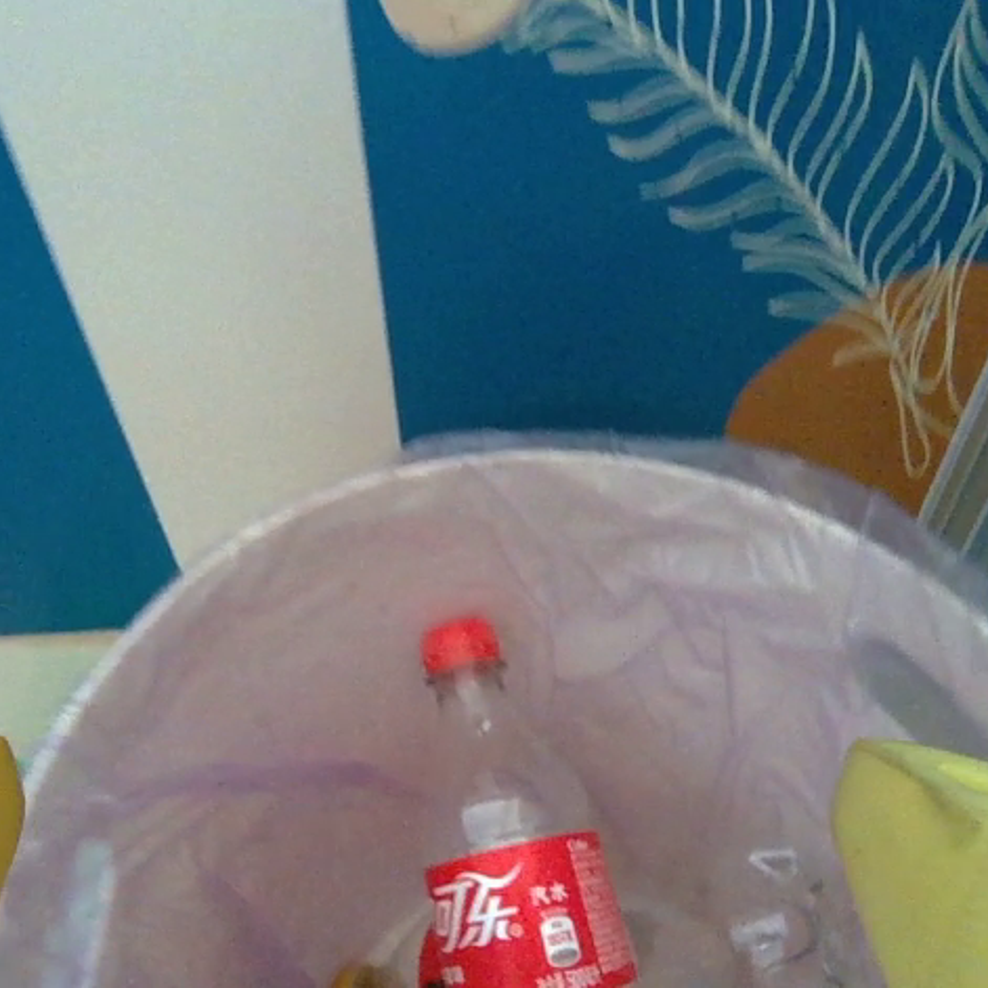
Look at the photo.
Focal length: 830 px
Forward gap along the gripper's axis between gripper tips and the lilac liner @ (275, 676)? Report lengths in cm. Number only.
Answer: 15.5
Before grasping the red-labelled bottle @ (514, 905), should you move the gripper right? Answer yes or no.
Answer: yes
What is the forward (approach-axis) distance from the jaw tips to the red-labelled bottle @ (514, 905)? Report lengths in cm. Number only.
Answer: 9.9
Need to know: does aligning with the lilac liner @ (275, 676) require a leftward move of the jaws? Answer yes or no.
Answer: yes
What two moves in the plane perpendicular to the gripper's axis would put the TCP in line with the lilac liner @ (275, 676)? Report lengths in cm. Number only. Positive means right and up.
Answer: -5.1, -11.5
